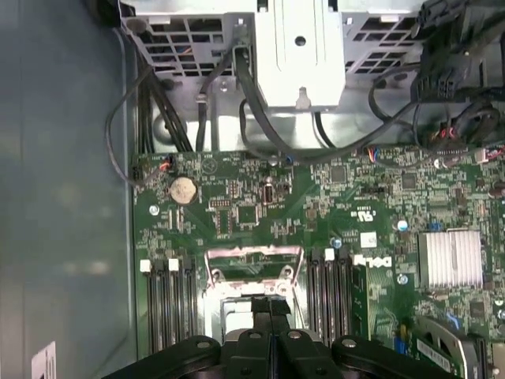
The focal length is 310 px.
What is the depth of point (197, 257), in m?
0.246
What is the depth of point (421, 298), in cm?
25.2
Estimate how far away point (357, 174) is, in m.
0.254
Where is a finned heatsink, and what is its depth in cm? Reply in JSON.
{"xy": [450, 256], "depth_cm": 24.5}
